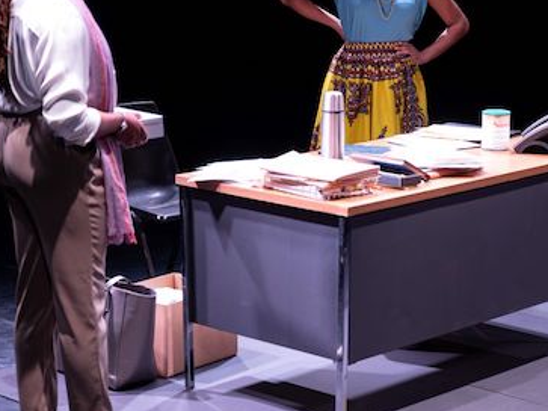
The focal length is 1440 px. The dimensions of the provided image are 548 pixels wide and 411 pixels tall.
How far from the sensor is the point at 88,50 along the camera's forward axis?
3.90 meters

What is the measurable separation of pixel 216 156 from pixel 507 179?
4.17 metres

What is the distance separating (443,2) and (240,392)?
1.86 metres

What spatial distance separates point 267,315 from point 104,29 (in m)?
5.78

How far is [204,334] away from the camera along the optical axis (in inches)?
197

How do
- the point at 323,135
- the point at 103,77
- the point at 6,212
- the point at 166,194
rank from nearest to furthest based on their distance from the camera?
the point at 103,77 < the point at 323,135 < the point at 166,194 < the point at 6,212

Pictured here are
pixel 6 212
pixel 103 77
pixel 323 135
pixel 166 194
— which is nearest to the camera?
pixel 103 77

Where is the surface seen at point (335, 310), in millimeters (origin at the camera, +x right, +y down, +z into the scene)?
(186, 315, 4323)

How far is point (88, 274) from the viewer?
13.3ft

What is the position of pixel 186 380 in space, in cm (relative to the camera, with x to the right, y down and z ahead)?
(-29, 58, 481)

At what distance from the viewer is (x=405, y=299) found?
14.8 ft

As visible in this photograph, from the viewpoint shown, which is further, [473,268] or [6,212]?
[6,212]

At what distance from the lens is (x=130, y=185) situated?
19.0ft

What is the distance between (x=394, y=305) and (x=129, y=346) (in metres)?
0.92

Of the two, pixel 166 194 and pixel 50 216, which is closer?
pixel 50 216

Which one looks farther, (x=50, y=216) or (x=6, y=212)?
(x=6, y=212)

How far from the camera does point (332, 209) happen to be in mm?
4241

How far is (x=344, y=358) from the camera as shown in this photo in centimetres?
433

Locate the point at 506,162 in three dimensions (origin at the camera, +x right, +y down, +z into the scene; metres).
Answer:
(0.79, -0.15, 4.91)

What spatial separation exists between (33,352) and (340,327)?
0.91 meters

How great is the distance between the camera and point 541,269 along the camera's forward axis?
5.01 m

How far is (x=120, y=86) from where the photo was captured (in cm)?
993

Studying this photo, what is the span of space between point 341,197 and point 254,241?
34 centimetres
